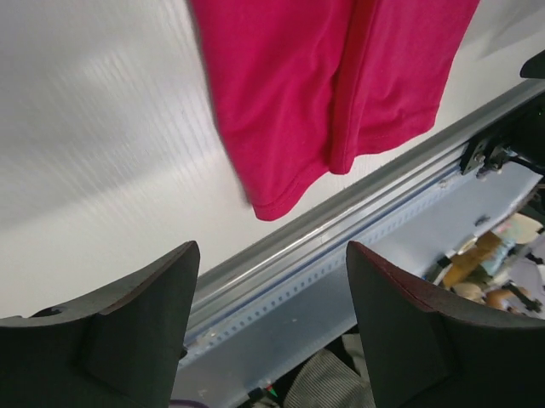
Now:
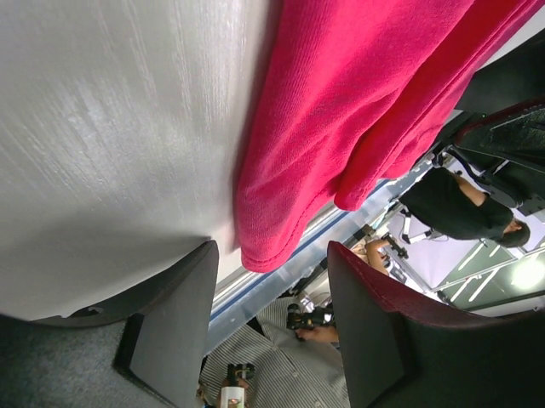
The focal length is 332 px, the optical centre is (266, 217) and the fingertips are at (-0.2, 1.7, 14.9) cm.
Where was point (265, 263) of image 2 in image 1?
[265, 207]
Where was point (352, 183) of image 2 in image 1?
[336, 148]
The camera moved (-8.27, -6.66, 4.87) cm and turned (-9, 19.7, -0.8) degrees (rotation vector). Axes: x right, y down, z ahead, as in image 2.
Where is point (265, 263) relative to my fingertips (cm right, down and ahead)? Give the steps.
In image 1: (265, 207)
Lens distortion: small
Corrected for the turn = (265, 207) rotated by (9, -19.7, 0.8) degrees = (145, 150)
Disparity in x = 145 - 265 = -120 px
Pixels from centre = 145 - 266 = -121 px
Depth = (focal length · move right - pixels from centre · move ahead) / disparity = (332 · (-8.27) - (-121) · 4.87) / (-120) = (-2745.64 - (-589.27)) / (-120) = -2156.37 / (-120) = 18.0 cm
Right of the camera = (x - centre x) · depth / focal length = (265 - 266) · 18.0 / 332 = -0.1 cm
Down from the camera = (y - centre y) · depth / focal length = (263 - 217) · 18.0 / 332 = 2.5 cm
From the fingertips = (right, down, depth) - fingertips = (-0.1, 2.5, 18.0) - (-0.2, 1.7, 14.9) = (0.1, 0.8, 3.1) cm
Would the fingertips close on that exact spot? no
